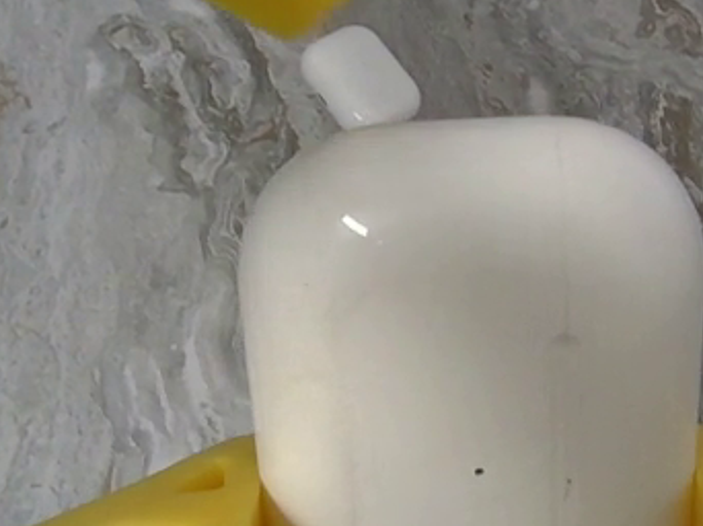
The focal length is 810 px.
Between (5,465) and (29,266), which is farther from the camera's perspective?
(29,266)

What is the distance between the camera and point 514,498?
0.072 metres

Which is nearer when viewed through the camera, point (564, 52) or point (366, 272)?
point (366, 272)

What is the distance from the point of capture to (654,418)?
7.1 cm

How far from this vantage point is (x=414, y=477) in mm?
73

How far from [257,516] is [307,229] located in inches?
1.10

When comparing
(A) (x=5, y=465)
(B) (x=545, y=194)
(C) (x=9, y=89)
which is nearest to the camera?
(B) (x=545, y=194)

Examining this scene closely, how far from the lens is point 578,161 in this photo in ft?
0.223

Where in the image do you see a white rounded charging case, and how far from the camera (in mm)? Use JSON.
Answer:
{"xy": [475, 370], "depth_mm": 69}

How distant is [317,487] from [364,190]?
0.090 ft

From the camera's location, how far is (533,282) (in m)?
0.067

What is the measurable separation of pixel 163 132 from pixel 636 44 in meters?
0.274

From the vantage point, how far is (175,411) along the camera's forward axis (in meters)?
0.337

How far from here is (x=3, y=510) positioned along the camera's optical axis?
0.316 meters

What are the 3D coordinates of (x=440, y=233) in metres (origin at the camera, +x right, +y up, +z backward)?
(0.008, 0.003, -0.068)

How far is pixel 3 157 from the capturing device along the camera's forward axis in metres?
0.368

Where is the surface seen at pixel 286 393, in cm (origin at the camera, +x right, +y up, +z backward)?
(-0.6, -1.1, -7.5)
